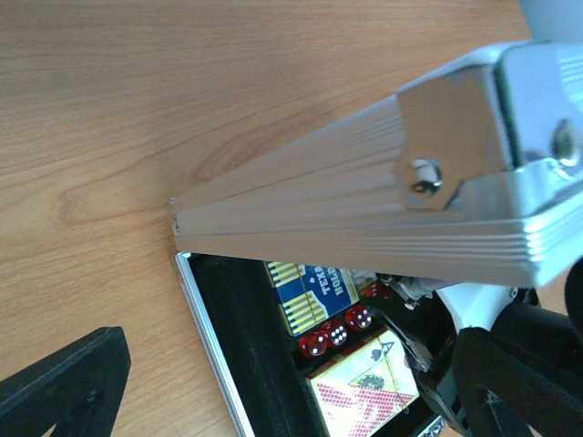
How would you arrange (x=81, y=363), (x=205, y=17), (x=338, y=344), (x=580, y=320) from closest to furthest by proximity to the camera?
(x=81, y=363)
(x=580, y=320)
(x=338, y=344)
(x=205, y=17)

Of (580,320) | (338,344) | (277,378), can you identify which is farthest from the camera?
(338,344)

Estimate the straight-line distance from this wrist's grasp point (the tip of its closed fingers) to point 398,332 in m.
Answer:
0.152

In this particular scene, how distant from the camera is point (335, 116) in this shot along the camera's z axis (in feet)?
1.124

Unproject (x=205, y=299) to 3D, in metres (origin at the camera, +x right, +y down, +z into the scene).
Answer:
(-0.054, 0.052, 0.235)

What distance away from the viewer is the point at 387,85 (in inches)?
15.13

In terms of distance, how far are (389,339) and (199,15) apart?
310 mm

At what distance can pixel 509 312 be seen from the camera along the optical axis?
19.2 centimetres

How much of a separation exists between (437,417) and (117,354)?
0.290 m

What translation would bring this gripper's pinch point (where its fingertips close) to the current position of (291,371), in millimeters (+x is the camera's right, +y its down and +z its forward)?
(2, 75, 162)

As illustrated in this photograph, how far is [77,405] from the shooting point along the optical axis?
7.6 centimetres

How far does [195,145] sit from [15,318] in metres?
0.159

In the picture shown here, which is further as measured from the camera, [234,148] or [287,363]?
[234,148]

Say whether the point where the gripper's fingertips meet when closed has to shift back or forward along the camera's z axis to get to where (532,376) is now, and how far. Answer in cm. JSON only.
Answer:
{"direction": "back", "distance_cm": 2.9}

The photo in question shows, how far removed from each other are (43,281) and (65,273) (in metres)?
0.012

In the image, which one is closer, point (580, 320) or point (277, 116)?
point (580, 320)

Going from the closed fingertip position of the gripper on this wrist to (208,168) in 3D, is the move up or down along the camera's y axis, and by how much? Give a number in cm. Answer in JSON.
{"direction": "up", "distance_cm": 7.4}

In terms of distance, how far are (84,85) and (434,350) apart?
28.2 centimetres

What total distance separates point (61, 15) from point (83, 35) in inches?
0.71

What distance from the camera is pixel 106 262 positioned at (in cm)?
23.1

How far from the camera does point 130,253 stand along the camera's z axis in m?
0.239

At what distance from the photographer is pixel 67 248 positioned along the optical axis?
0.223 metres

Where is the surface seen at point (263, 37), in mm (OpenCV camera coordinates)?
(-22, -165, 319)

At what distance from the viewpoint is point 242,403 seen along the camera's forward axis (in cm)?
23.7

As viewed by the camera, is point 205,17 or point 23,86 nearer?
point 23,86

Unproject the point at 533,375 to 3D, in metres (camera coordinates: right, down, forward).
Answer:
(0.046, 0.029, 0.066)

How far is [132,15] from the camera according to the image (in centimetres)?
26.7
